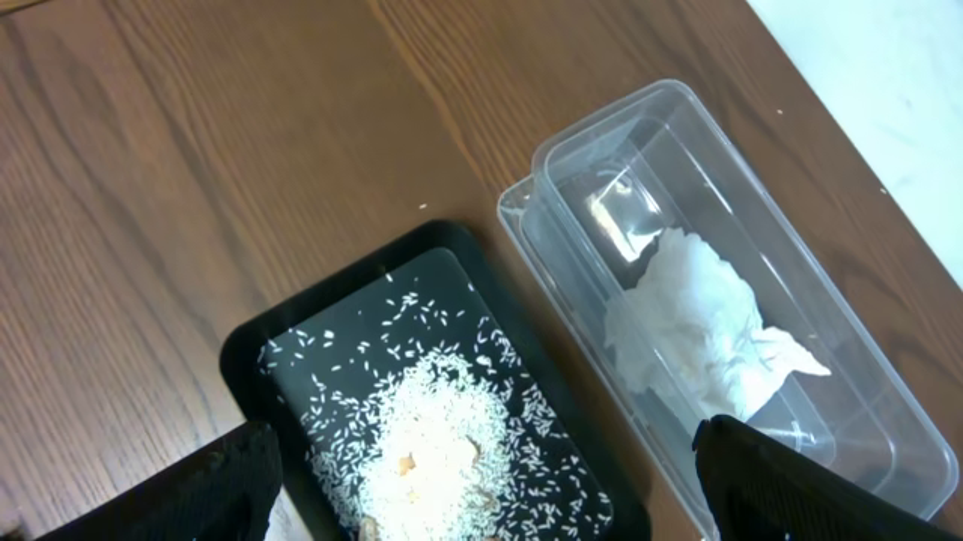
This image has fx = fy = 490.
What direction, left or right, puts the gripper in line with the black tray at 429,263? Tell me briefly.

From what I can see, left.

Tell me how much farther the gripper must advance to line up with the black tray at 429,263. A rough figure will do. Tell me briefly.

Looks like 0.28 m.

